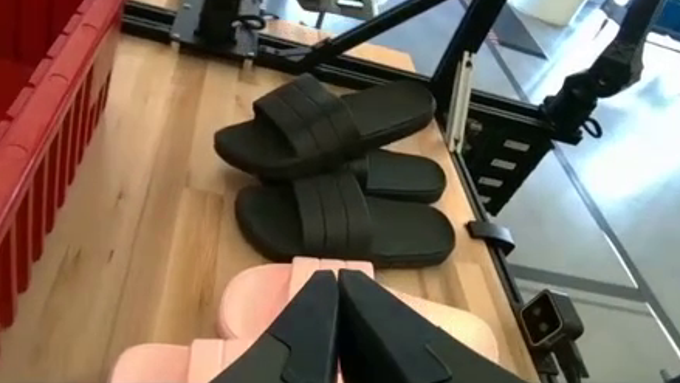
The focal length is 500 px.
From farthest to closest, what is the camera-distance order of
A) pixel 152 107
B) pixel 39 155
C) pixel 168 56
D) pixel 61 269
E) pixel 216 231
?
pixel 168 56, pixel 152 107, pixel 216 231, pixel 61 269, pixel 39 155

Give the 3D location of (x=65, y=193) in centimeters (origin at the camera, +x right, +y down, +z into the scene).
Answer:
(-25.9, 0.1, 45.0)

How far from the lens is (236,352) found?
1.131ft

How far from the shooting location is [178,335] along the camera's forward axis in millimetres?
394

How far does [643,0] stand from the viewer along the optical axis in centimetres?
75.2

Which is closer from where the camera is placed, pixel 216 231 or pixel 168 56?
pixel 216 231

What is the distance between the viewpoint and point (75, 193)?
0.462 meters

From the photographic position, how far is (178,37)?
0.707m

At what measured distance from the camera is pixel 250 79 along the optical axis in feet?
2.390

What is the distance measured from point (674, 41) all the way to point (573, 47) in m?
0.829

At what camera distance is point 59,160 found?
0.369m

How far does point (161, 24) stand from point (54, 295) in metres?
0.483

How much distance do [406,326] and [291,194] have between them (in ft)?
1.505

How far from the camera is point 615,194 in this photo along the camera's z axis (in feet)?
9.679

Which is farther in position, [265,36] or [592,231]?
[592,231]

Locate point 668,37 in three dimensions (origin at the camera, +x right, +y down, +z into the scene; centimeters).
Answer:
(285.3, -133.8, 465.9)

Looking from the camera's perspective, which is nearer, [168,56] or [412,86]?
[412,86]

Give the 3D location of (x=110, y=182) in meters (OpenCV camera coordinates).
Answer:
(-0.233, -0.010, 0.489)

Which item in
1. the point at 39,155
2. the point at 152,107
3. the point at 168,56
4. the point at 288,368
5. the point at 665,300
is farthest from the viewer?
the point at 665,300

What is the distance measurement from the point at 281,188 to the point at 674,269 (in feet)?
8.802

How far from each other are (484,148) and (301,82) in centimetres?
46.4

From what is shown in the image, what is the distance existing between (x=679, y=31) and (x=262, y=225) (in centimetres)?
503.8

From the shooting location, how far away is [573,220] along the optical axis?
8.542ft
